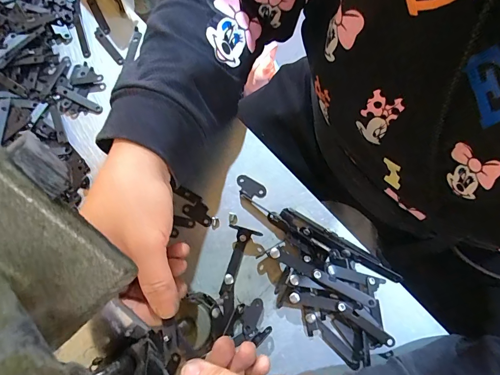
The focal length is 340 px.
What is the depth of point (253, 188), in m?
0.30
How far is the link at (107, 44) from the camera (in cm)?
35.7
